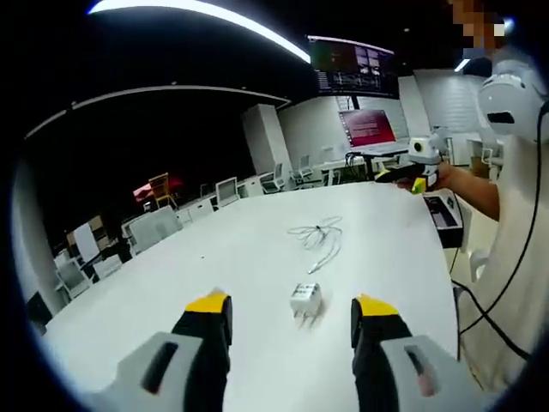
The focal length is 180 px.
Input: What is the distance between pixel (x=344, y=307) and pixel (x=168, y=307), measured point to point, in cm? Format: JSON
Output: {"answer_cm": 35.8}
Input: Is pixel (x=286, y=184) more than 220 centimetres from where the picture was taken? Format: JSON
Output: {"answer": true}
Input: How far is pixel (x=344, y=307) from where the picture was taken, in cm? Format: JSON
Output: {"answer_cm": 22.1}
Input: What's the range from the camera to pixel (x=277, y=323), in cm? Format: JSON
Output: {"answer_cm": 22.6}
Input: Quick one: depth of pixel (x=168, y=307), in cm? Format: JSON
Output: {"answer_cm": 29.3}
